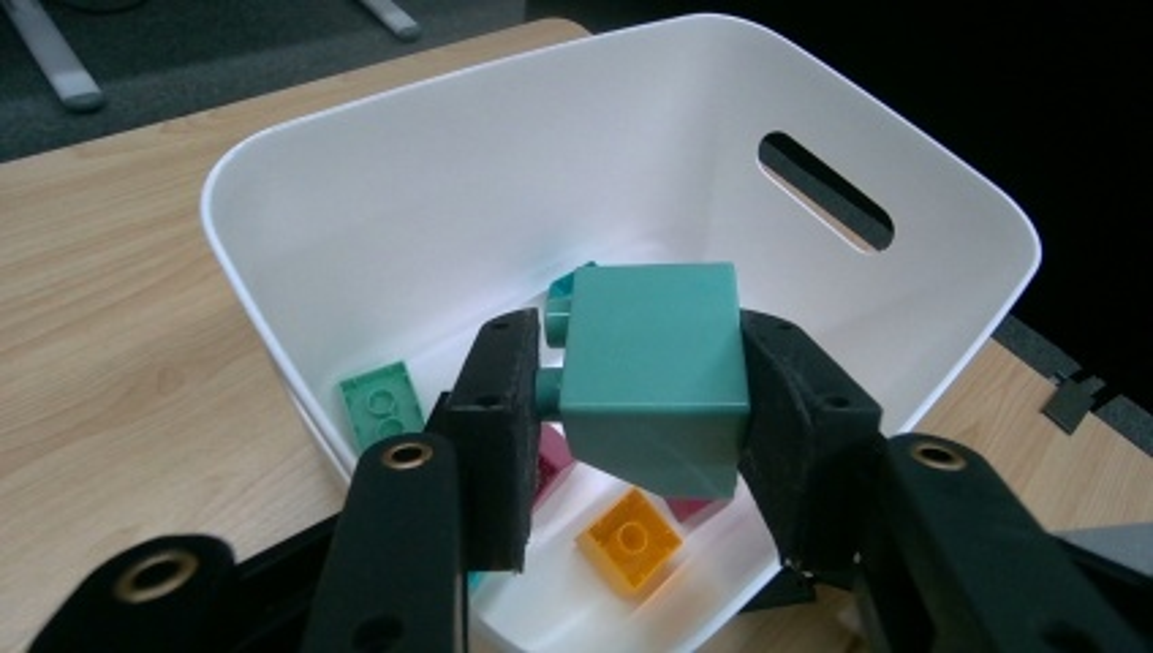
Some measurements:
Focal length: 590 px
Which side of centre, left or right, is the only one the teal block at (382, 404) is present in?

Left

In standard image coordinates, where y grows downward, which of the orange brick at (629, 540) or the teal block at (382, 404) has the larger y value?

The orange brick

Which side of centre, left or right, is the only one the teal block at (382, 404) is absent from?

Right

